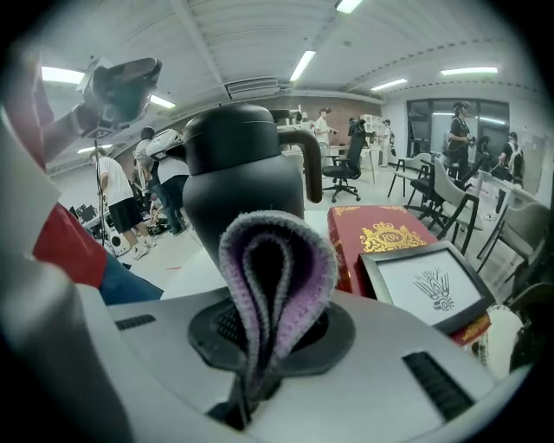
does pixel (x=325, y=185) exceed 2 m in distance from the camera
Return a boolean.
true

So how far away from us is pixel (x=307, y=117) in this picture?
3.54 m

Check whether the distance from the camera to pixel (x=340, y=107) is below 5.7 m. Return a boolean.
true

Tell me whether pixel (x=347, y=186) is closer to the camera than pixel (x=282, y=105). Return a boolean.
true

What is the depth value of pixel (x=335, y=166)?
1.93 m

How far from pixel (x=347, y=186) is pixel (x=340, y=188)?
0.12 m

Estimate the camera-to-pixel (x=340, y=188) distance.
2.00 m

